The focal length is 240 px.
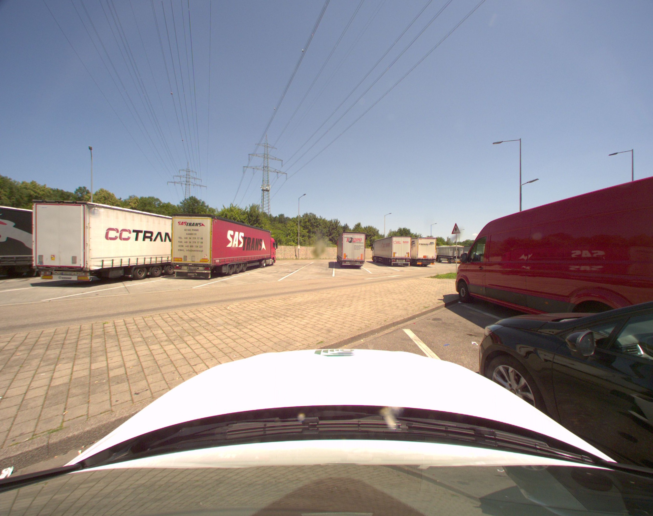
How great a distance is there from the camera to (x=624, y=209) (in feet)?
11.1

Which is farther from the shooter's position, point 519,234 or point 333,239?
point 333,239

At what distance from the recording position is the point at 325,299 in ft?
26.0

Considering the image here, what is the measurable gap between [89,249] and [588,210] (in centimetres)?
1736

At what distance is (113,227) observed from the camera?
12699 mm

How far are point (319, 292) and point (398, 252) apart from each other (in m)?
24.8

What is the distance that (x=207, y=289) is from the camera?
38.6 ft

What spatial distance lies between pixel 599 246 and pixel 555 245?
0.79 metres

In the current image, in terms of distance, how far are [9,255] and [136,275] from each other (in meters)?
6.33

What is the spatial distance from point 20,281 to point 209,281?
9.74m

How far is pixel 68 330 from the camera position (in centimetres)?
457

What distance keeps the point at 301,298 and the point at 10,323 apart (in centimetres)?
683

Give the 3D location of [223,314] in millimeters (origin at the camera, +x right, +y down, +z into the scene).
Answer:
(-2571, 1362, 5824)

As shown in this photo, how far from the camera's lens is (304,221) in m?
56.5

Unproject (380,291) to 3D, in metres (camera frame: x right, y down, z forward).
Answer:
(1.91, 1.36, 9.53)

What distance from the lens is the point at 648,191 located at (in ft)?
10.2

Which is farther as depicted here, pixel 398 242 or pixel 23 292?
pixel 398 242

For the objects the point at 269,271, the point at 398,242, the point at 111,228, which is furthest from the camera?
the point at 398,242

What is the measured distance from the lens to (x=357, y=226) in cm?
6967

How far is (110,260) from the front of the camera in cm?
1265

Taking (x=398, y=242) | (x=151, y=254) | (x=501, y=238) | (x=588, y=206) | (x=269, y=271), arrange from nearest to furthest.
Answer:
1. (x=588, y=206)
2. (x=501, y=238)
3. (x=151, y=254)
4. (x=269, y=271)
5. (x=398, y=242)

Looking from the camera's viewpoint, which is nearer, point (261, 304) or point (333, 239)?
point (261, 304)

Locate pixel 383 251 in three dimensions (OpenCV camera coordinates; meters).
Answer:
(8.00, -0.74, 37.52)
